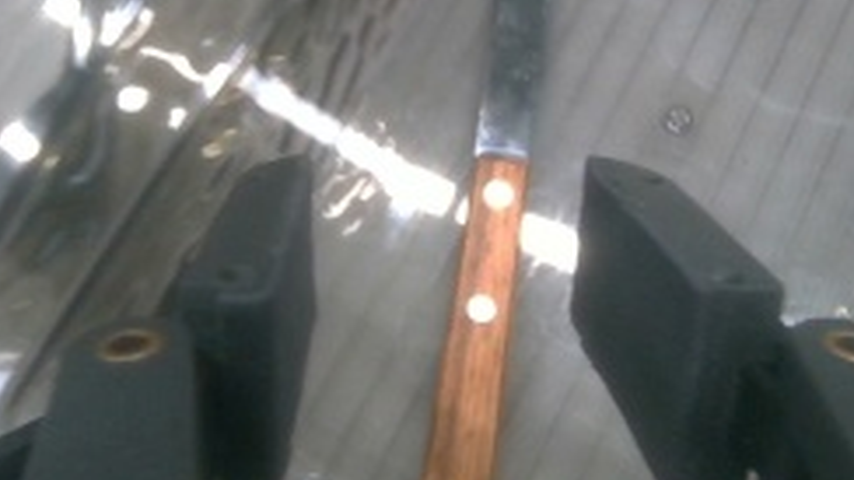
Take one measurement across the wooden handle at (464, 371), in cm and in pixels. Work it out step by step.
Real size ~ 1.4 cm
Opposite edges: (442, 369), (501, 376)
Size in pixels = sqrt((501 - 442)**2 + (376 - 369)**2) = 59 px
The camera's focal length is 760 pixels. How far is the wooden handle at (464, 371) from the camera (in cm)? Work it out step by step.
Distance from the camera = focal length * real size / size in pixels = 760 * 1.4 / 59 = 18.0 cm
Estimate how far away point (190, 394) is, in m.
0.063
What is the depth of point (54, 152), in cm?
12.9
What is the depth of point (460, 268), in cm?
18.5
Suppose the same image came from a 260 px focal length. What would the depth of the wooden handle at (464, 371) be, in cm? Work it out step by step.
Distance from the camera = focal length * real size / size in pixels = 260 * 1.4 / 59 = 6.2 cm
